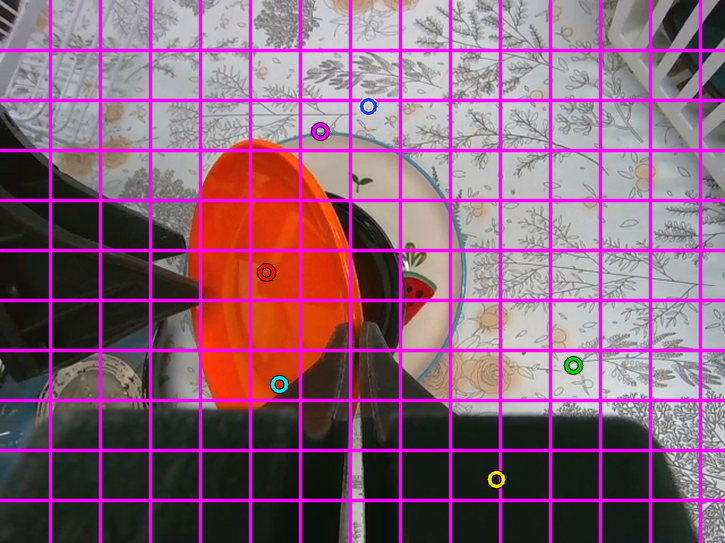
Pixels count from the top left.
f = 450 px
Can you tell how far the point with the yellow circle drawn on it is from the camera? The depth is 0.031 metres.
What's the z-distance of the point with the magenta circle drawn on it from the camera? About 0.358 metres from the camera.
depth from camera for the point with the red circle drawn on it The camera is 0.214 metres from the point with the red circle drawn on it.
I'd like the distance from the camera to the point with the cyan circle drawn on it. That's 0.213 metres.
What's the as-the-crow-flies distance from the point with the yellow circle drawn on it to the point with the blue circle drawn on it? 0.355 metres or so.
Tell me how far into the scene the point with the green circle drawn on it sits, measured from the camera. 0.300 metres from the camera.
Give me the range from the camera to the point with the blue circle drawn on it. Close to 0.353 metres.
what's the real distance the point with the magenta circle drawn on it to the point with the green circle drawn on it It's about 0.258 metres.
